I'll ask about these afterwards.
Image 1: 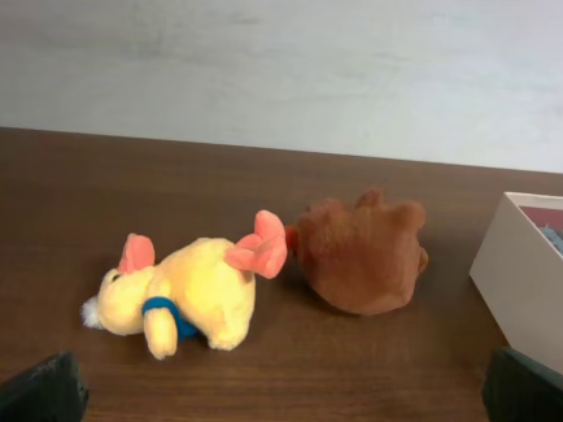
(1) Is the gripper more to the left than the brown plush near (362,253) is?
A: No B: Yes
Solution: B
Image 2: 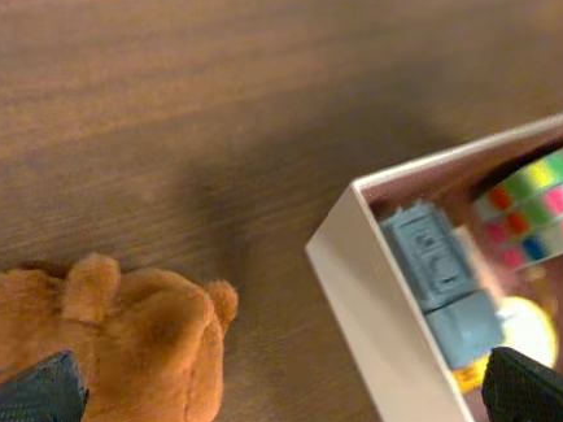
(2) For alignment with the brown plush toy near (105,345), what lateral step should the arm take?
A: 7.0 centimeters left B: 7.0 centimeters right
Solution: A
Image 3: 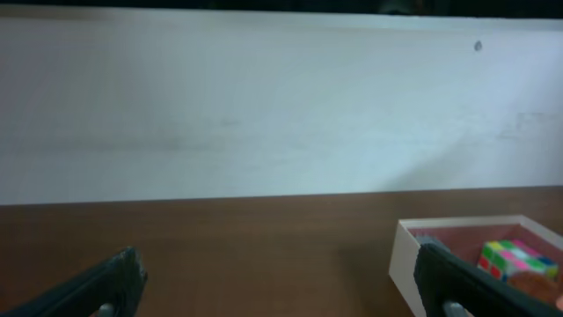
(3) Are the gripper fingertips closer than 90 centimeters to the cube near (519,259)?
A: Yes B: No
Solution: A
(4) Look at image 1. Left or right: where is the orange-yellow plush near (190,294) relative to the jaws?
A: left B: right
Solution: A
